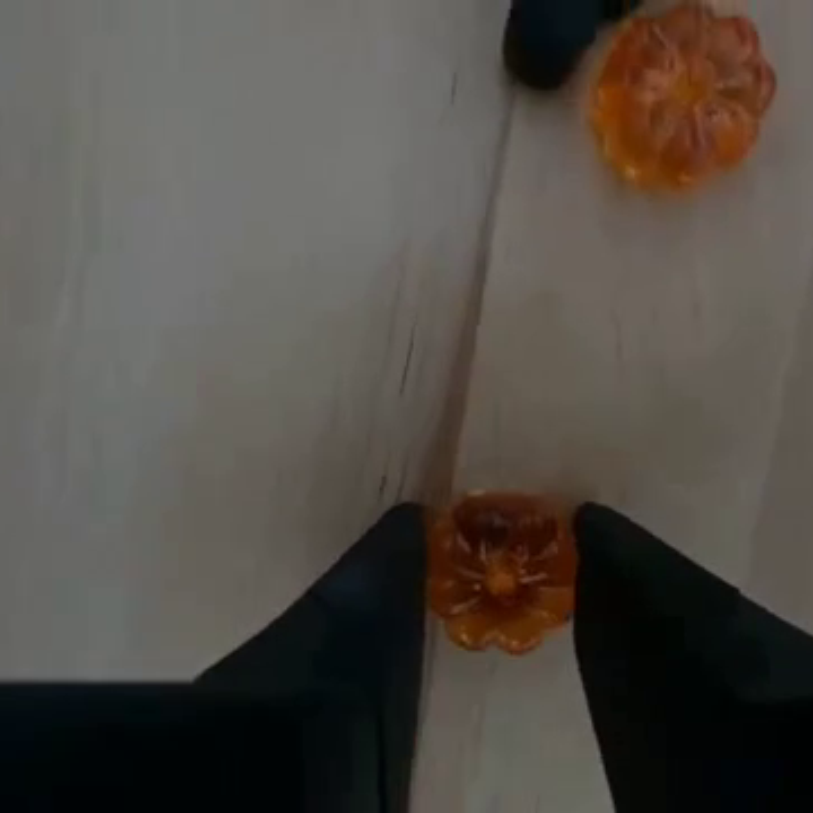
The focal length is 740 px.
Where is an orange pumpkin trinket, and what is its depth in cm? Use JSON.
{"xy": [500, 538], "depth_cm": 10.4}
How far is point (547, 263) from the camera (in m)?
0.108
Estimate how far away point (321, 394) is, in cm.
11.1
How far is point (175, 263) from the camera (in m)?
0.109
